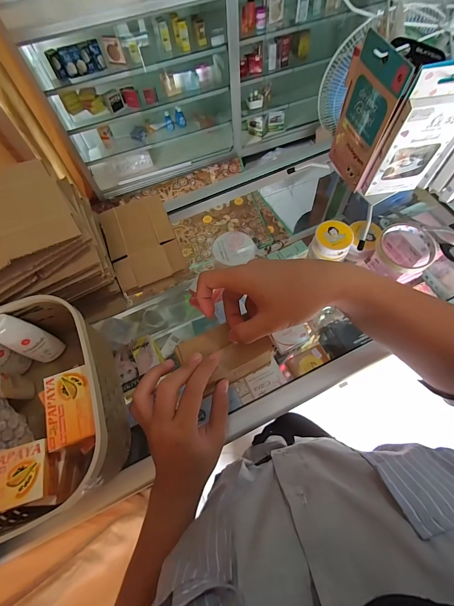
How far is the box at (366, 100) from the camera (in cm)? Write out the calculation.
Edges: (392, 45), (335, 167)
Real span: about 15.9 cm
Span in the image = sqrt((392 - 335)^2 + (167 - 45)^2) = 135 px
Focal length: about 280 px
Distance from the camera = focal length * real span / span in the image = 280 * 15.9 / 135 = 33.0 cm
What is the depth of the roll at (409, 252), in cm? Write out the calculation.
Edges: (375, 249), (439, 249)
Real span: about 9.9 cm
Span in the image = 439 - 375 = 64 px
Distance from the camera = focal length * real span / span in the image = 280 * 9.9 / 64 = 43.3 cm
